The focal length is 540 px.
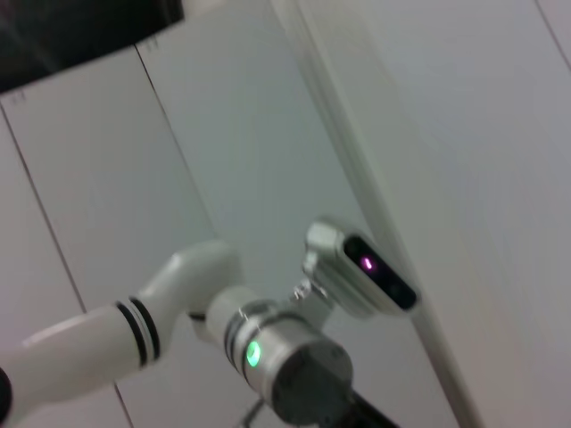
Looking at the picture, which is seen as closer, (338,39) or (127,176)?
(338,39)

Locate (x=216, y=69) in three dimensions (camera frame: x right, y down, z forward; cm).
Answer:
(-18.3, -35.6, 131.6)

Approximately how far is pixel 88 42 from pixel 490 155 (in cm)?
308.0

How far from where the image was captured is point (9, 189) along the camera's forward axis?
136.2 centimetres

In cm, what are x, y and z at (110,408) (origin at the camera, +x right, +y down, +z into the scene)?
(-44.2, 47.1, 132.9)

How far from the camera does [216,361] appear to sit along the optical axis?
4.393 feet

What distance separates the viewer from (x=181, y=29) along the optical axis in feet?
4.37

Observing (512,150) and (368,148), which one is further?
(368,148)

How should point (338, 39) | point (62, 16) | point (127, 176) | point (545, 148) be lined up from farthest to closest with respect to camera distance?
point (62, 16)
point (127, 176)
point (338, 39)
point (545, 148)

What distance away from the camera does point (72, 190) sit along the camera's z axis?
4.473 ft

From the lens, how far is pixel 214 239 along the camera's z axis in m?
1.33

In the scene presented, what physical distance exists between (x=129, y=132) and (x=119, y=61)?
0.18 meters

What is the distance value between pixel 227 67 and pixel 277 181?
0.30m

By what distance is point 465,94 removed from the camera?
0.70 metres

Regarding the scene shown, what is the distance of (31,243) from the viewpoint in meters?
1.35

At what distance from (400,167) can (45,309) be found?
3.075ft

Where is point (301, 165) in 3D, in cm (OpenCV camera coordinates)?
(2.2, -12.0, 128.3)

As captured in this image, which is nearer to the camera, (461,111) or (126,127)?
(461,111)

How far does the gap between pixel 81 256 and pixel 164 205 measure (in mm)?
241

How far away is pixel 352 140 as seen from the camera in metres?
1.18

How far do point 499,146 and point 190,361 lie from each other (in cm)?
95.1

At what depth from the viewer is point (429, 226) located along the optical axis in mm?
967

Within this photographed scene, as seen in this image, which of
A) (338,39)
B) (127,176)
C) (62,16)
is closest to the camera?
(338,39)
